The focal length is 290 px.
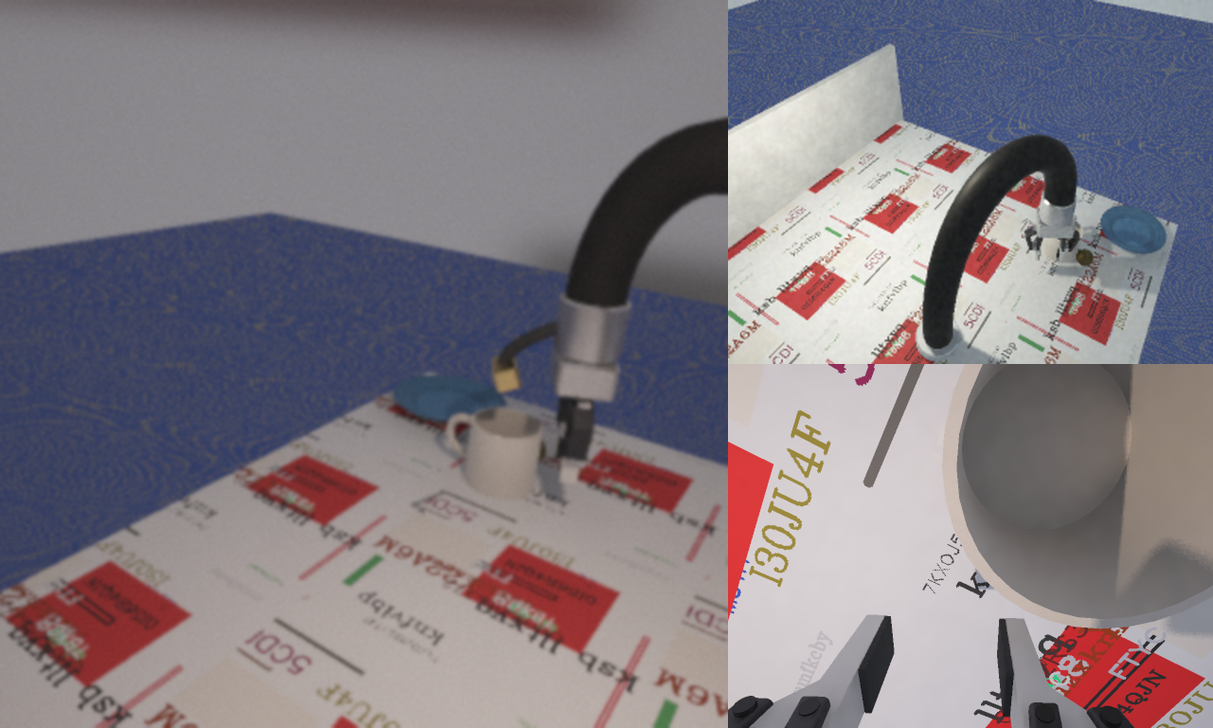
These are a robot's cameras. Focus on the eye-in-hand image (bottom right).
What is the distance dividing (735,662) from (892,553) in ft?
0.411

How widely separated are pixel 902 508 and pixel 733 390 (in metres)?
0.084

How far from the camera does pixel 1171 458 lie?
0.102 meters

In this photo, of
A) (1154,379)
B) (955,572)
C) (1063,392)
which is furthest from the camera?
(955,572)

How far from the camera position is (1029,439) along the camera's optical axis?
0.126 m

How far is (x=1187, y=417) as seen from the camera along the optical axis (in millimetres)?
92

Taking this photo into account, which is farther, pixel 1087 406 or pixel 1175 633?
pixel 1175 633

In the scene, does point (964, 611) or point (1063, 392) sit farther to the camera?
point (964, 611)

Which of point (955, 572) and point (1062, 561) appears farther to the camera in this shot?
point (955, 572)

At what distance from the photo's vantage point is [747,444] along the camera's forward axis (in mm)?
129

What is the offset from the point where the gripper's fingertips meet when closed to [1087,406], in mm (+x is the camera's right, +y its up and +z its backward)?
(59, 93, -13)

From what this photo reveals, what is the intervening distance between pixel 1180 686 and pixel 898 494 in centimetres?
21.3

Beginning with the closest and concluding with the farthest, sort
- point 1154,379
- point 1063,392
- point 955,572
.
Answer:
1. point 1154,379
2. point 1063,392
3. point 955,572

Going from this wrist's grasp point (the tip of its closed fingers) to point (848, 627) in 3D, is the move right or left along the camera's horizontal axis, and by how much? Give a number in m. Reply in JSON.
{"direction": "left", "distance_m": 0.061}

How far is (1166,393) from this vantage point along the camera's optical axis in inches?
3.81

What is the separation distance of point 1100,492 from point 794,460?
0.143m

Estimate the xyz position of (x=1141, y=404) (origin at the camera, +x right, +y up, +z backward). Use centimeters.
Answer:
(6.7, 5.5, -11.2)

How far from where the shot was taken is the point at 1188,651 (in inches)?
6.92

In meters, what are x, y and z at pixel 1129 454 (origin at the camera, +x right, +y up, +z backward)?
(0.071, 0.041, -0.128)

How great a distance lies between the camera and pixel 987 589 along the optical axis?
0.158 meters

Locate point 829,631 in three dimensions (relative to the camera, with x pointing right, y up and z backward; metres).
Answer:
(-0.082, -0.050, -0.167)

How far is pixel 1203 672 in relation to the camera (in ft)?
0.597

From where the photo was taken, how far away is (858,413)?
0.409 feet

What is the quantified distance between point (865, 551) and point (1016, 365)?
11.0 cm

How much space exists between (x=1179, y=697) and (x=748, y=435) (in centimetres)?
28.7

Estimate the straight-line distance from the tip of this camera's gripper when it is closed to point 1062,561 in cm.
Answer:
5.2
